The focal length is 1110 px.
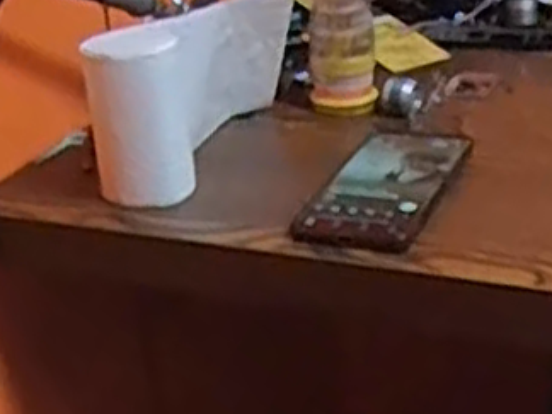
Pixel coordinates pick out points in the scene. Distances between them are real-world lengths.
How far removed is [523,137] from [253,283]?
38.5cm

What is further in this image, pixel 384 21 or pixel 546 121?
pixel 384 21

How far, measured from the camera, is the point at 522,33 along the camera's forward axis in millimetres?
942

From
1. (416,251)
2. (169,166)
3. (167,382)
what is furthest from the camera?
(167,382)

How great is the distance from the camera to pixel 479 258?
0.617 meters

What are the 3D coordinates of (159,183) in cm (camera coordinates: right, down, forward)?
(-7.3, -1.5, 69.3)

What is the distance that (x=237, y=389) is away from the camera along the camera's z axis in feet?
3.595

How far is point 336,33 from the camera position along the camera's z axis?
0.789 metres

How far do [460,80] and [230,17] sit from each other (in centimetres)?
20.1

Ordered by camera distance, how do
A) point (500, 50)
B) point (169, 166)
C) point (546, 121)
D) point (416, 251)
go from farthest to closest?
1. point (500, 50)
2. point (546, 121)
3. point (169, 166)
4. point (416, 251)

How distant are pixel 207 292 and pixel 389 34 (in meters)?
0.286

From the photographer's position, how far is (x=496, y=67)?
0.889 meters

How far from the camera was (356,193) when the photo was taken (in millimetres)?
678

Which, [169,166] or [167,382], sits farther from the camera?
[167,382]

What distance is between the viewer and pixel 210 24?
2.462 ft

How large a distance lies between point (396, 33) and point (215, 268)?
267 mm

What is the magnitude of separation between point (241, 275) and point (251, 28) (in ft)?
1.058

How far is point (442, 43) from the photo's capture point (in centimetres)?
94.4

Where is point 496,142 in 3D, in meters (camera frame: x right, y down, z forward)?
(0.146, -0.043, 0.740)

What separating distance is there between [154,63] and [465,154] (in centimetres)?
21.2

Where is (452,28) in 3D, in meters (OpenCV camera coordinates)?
(0.151, -0.153, 0.959)

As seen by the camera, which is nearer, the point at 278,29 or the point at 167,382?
the point at 278,29

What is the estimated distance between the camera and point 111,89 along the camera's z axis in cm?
66.5
